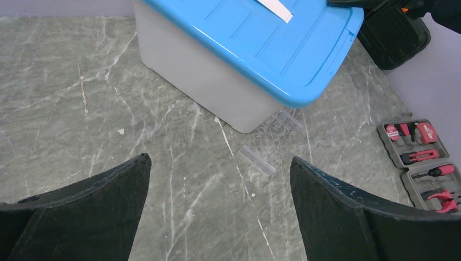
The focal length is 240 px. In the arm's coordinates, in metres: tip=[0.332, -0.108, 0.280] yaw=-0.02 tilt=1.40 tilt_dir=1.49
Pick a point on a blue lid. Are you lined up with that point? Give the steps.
Blue lid: pixel (288, 55)
Where the gripper would land if lowered straight down: (174, 220)
Gap right in the image ≈ 0.113 m
Gap up in the image ≈ 0.197 m
Image right, in the arm's axes = (cos(yaw), sin(yaw)) = (cos(-0.02), sin(-0.02)) = (1.000, -0.020)
Image up, in the arm's axes = (-sin(yaw), cos(yaw)) = (0.020, 1.000)
Move = gap right · image right + gap up · image up = 0.113 · (1.000, -0.020) + 0.197 · (0.020, 1.000) = (0.117, 0.195) m
Target = tip + move = (0.332, -0.108) + (0.117, 0.195) = (0.449, 0.087) m
Distance to move = √(0.117² + 0.195²) = 0.227 m
Lined up (within 0.02 m)? 0.227 ≥ 0.02, so no
